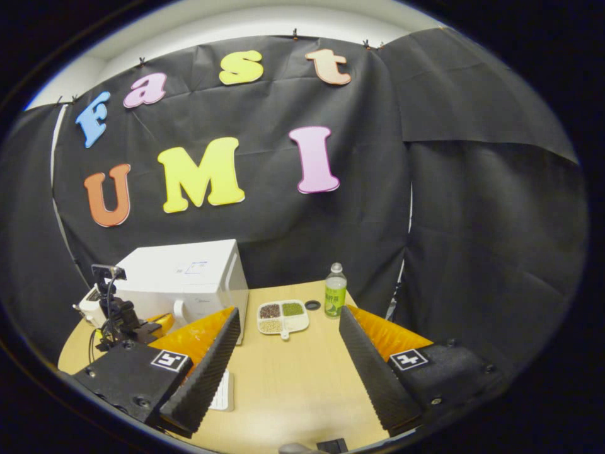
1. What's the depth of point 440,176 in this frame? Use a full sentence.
The distance between the lens and point 440,176 is 0.623 meters.
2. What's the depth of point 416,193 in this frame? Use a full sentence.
The distance between the lens and point 416,193 is 0.774 meters.
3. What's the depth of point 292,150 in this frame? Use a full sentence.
The distance between the lens and point 292,150 is 0.733 meters.
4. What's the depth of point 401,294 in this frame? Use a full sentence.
The distance between the lens and point 401,294 is 0.970 meters.
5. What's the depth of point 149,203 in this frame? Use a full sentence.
The distance between the lens and point 149,203 is 0.675 meters.
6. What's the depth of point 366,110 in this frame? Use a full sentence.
The distance between the lens and point 366,110 is 0.706 meters.
